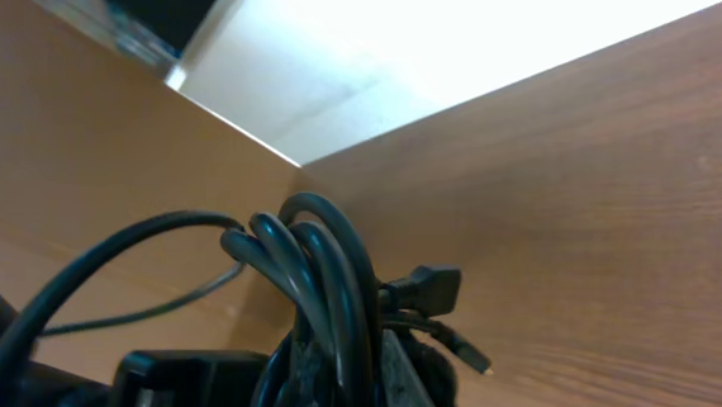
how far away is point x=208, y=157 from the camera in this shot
99.7cm.
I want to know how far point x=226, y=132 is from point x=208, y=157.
8.2cm.
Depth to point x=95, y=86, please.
86.1cm.
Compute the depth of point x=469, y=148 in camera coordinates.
63.0cm.
